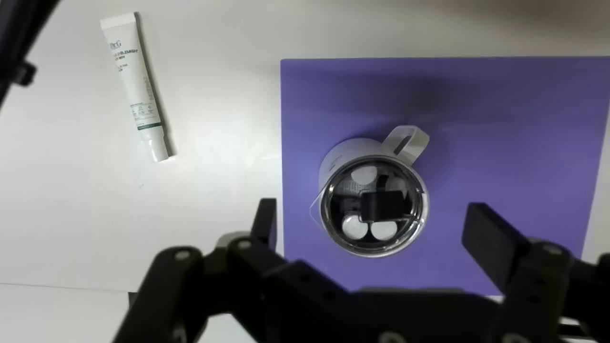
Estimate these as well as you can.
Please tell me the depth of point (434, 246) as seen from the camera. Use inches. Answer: 15.5 inches
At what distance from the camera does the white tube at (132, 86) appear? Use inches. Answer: 13.3 inches
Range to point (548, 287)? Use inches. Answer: 3.5 inches
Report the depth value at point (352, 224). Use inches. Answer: 11.3 inches
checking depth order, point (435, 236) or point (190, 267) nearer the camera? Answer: Point (190, 267)
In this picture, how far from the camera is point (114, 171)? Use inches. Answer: 14.9 inches
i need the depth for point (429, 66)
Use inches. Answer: 13.6 inches
